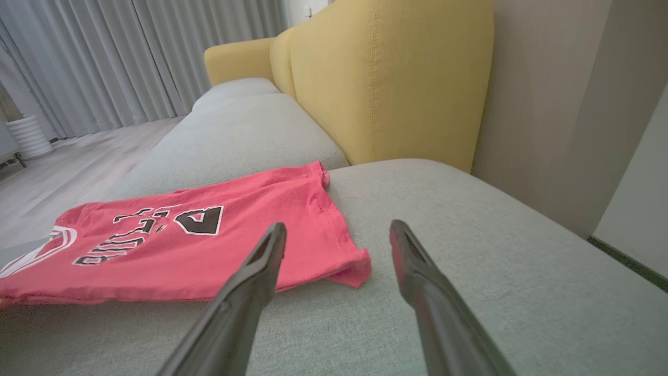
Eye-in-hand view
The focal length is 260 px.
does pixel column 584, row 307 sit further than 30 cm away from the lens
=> No.
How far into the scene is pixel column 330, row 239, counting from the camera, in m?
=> That's 0.258 m.
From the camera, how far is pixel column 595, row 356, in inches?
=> The camera is 6.3 in from pixel column 595, row 356.
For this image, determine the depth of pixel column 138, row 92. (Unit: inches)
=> It's 113.9 in away.
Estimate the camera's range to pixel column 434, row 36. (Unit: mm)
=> I'd say 474 mm.
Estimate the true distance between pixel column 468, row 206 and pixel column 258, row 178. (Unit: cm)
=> It's about 29.4 cm.
